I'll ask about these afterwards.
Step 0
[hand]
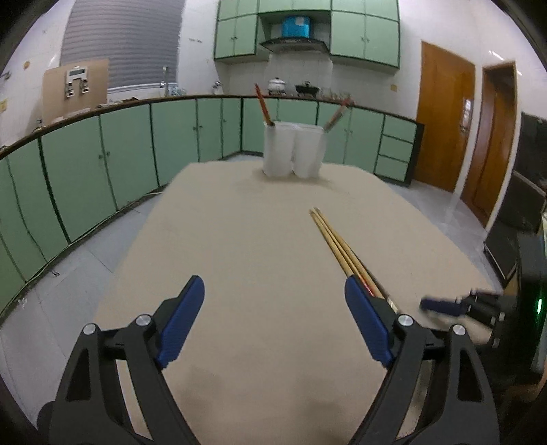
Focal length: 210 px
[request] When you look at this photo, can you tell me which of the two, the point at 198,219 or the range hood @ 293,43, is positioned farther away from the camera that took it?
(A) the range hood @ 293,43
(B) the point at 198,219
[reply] (A)
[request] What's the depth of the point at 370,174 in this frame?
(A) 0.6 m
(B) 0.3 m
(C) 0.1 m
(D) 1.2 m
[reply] (A)
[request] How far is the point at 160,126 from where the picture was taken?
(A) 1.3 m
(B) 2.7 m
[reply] (A)
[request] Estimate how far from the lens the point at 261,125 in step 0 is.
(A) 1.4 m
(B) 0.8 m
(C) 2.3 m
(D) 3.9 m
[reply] (C)
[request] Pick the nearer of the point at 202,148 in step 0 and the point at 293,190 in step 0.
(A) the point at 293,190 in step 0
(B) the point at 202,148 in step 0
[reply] (A)
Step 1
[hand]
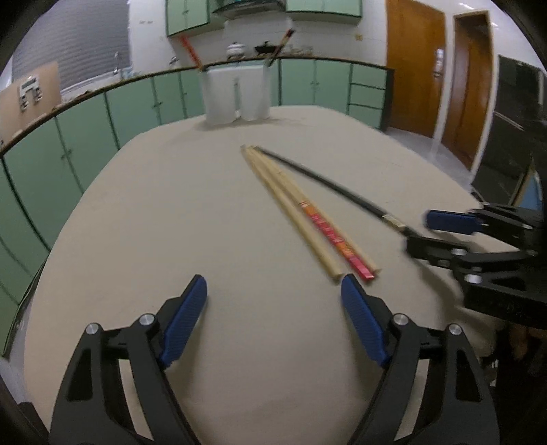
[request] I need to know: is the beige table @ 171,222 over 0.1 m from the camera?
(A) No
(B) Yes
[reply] (B)
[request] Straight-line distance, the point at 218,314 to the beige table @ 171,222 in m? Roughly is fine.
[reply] 0.1 m
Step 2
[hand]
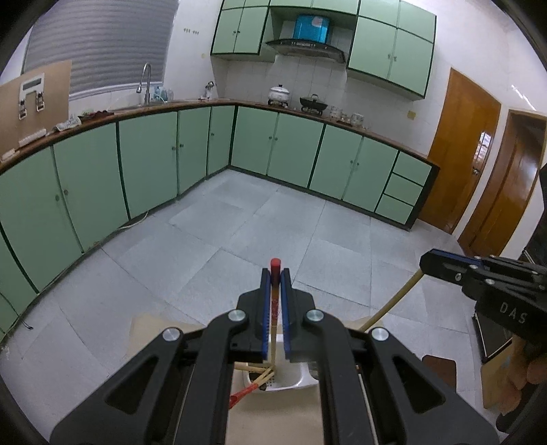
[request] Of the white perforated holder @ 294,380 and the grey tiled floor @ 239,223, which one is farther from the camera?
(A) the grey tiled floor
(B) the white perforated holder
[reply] (A)
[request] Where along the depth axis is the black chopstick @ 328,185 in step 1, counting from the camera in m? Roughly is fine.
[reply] 0.2 m
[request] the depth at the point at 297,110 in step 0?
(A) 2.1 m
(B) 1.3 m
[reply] (A)
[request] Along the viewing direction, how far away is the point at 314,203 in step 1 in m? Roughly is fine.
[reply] 0.2 m
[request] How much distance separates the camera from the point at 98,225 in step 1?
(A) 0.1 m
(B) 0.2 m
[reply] (B)
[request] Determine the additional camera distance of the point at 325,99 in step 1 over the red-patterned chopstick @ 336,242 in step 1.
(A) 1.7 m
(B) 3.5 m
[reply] (A)
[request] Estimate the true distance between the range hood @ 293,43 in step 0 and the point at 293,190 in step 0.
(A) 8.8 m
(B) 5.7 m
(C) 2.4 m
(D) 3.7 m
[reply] (C)
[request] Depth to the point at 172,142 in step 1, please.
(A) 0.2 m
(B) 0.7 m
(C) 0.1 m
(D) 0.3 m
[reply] (D)
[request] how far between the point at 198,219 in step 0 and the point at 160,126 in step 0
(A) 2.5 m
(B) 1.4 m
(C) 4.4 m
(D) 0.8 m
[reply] (B)
